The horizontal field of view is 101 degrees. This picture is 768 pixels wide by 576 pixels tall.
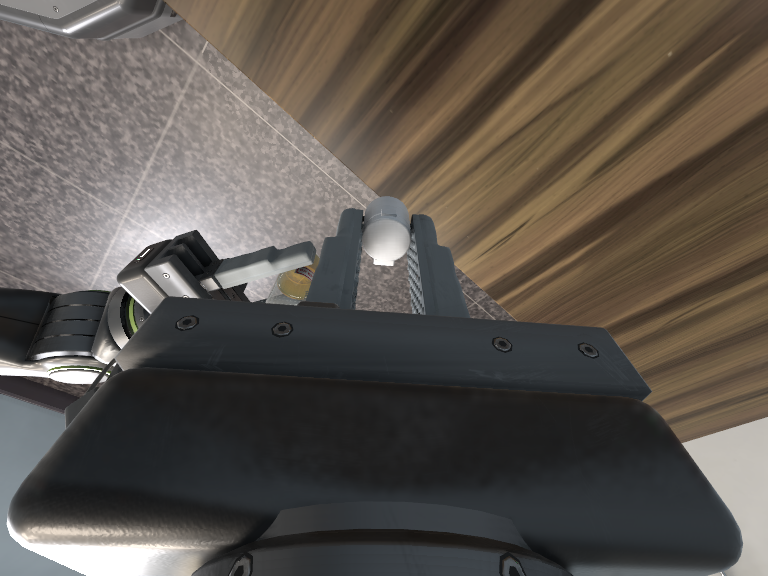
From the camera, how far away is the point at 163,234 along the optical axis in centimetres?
115.4

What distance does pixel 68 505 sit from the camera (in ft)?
0.142

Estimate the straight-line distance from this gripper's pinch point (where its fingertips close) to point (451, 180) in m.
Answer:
0.133

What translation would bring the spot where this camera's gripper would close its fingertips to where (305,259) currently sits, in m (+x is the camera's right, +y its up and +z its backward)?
(-0.058, -0.009, -0.071)

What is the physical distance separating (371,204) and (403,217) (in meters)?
0.020

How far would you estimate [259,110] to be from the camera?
902 millimetres

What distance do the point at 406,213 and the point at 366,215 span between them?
0.019 meters

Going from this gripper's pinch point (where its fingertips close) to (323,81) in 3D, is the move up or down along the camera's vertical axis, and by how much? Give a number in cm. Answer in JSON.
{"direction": "up", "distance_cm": 11.5}

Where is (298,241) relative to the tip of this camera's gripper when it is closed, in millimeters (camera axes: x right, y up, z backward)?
(-313, 140, -1005)

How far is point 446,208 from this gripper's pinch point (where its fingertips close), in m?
0.138

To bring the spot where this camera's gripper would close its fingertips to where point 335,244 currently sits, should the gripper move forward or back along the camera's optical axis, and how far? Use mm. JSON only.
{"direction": "back", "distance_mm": 36}

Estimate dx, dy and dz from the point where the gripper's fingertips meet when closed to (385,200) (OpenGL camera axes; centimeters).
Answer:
(0.0, 1.3, 0.8)

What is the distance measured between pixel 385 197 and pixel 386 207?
12mm

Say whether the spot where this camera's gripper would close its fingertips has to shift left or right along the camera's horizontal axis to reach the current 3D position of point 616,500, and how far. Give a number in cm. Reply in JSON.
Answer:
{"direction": "right", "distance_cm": 3.5}

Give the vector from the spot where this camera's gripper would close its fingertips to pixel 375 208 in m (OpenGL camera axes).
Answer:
(-0.005, 0.008, 0.012)

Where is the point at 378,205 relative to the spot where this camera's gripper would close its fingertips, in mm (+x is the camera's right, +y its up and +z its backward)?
(-4, 9, 11)

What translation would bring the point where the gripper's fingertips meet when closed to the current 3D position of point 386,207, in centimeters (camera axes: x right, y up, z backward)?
(0.0, 0.8, 1.4)

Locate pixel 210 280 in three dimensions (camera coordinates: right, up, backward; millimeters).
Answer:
(-128, 6, -236)

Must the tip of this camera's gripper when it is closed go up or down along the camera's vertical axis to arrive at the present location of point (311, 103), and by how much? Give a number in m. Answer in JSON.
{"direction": "up", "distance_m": 0.105}

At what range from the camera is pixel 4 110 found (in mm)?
909
